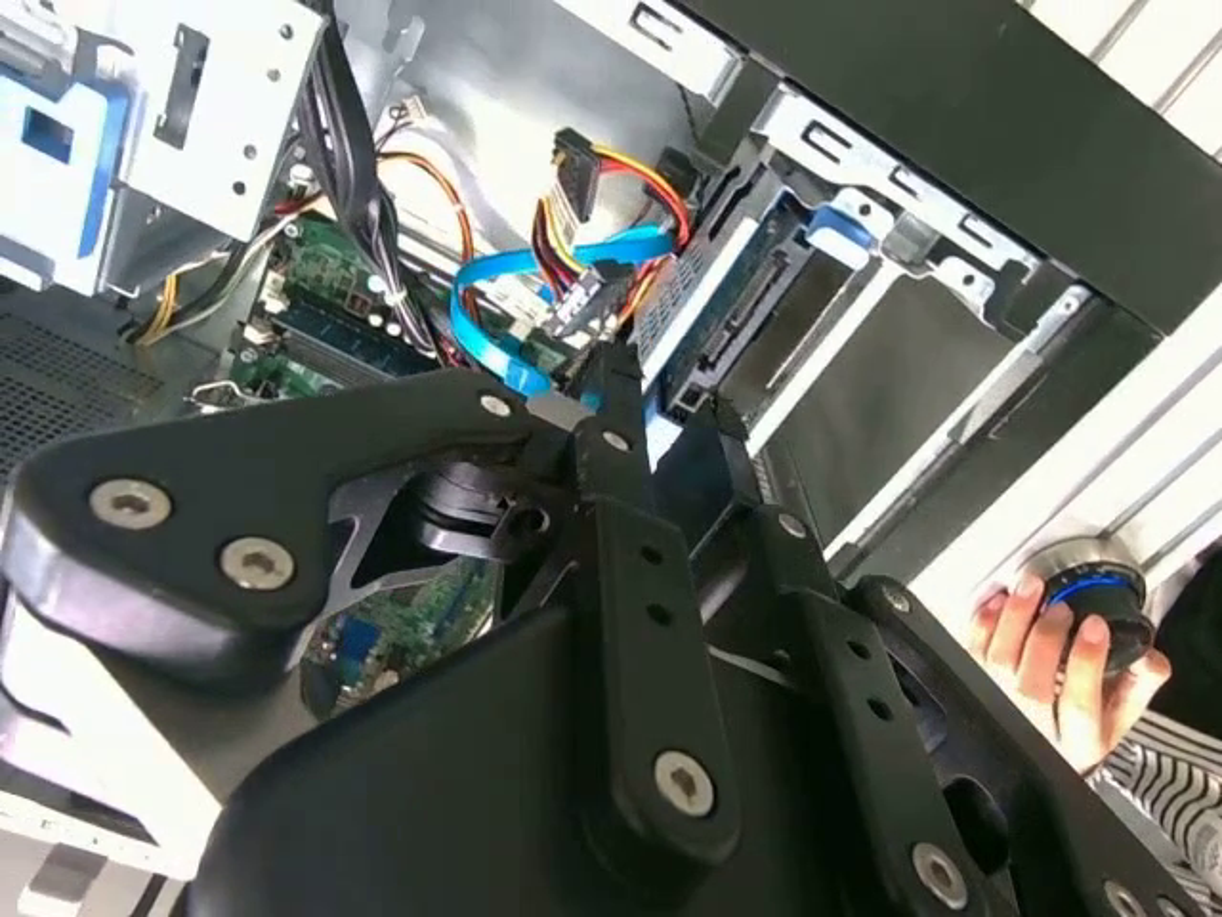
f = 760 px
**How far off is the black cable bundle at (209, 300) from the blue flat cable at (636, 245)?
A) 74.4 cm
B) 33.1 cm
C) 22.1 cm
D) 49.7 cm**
C) 22.1 cm

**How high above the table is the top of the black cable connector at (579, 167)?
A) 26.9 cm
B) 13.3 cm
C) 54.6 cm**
B) 13.3 cm

